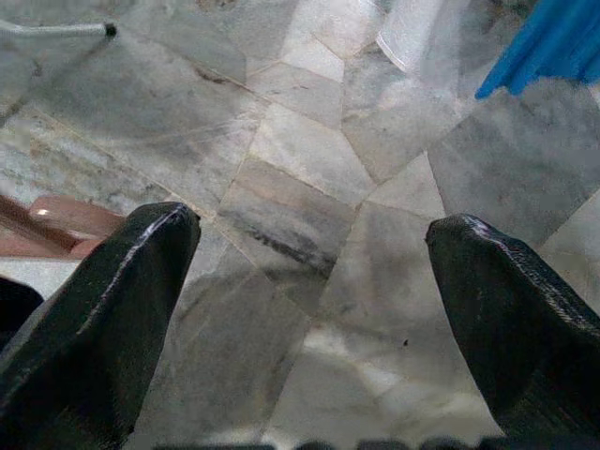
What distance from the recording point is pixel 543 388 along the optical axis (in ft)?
0.206

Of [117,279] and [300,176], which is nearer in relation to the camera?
[117,279]

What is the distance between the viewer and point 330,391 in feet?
2.214

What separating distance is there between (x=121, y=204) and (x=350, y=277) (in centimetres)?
50.0

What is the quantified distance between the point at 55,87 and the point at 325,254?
0.766m

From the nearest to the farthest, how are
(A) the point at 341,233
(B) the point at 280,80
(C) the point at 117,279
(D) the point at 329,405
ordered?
(C) the point at 117,279
(D) the point at 329,405
(A) the point at 341,233
(B) the point at 280,80

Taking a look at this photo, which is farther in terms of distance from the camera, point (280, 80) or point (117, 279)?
point (280, 80)

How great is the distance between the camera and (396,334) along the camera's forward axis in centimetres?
71.4

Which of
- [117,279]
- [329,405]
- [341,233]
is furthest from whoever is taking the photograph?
[341,233]

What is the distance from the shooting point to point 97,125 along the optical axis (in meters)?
0.868

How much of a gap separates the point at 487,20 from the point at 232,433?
1167mm

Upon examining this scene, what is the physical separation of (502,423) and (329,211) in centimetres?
73.1

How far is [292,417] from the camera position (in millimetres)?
657

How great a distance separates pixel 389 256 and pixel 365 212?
0.106m

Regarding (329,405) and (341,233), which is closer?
(329,405)

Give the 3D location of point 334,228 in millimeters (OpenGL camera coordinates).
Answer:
(69, -14, -786)

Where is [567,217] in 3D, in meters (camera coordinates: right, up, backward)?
(0.580, 0.008, -0.815)

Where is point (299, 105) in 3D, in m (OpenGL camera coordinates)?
(-0.003, 0.278, -0.899)

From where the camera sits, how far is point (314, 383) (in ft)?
2.225

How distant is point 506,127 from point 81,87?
40.46 inches

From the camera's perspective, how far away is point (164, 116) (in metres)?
0.880

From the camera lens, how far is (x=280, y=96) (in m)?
0.908

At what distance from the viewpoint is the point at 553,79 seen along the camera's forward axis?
946mm
